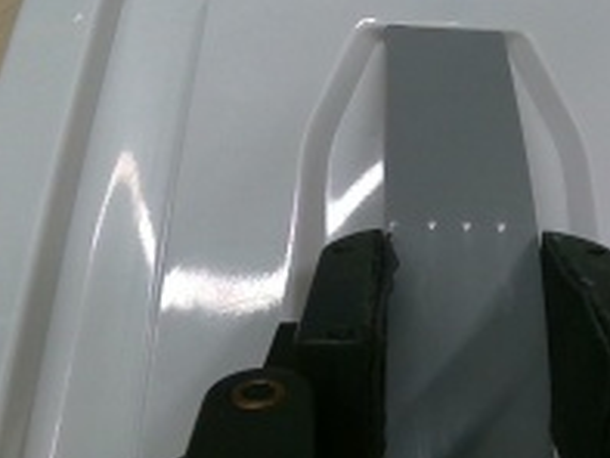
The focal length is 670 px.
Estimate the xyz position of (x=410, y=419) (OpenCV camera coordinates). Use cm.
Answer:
(1.5, 2.7, 9.2)

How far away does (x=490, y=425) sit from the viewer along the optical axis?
9.1 cm

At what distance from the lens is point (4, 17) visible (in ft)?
1.043

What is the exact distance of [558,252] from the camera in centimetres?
9.8

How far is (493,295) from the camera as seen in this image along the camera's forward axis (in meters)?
0.102

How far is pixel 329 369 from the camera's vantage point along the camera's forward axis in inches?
3.02

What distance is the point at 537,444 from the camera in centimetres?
8.9

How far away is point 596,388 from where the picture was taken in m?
0.075

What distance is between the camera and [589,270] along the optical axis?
0.089 m

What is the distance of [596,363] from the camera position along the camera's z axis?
0.075 meters
